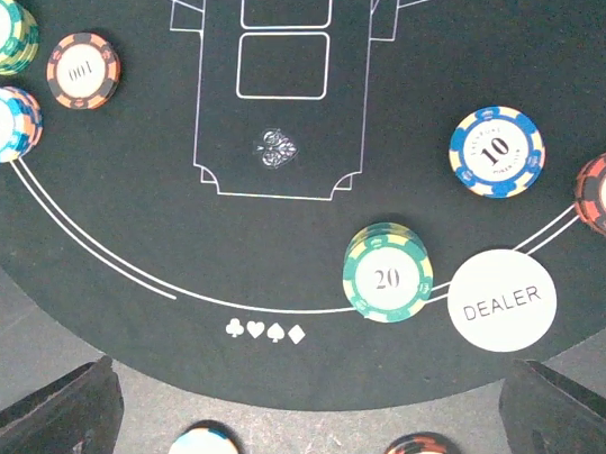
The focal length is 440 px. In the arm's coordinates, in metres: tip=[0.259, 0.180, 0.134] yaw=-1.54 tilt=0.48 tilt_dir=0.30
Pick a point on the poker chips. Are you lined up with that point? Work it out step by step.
Poker chips: at (496, 152)
Where the gripper would land: (343, 300)
Gap right in the image: about 0.069 m
Gap up in the image: about 0.070 m
Image right, in the arm's axes = (cos(yaw), sin(yaw)) = (cos(-1.54), sin(-1.54)) = (0.031, -1.000)
Image up, in the arm's axes = (-sin(yaw), cos(yaw)) = (1.000, 0.031)
Move = gap right * image right + gap up * image up = 0.069 * (0.031, -1.000) + 0.070 * (1.000, 0.031) = (0.072, -0.067) m
New position = tip + move = (0.259, 0.180) + (0.072, -0.067) = (0.331, 0.113) m
Distance to move = sqrt(0.072^2 + (-0.067)^2) = 0.098 m
Lined up (within 0.02 m)? 0.098 >= 0.02, so no
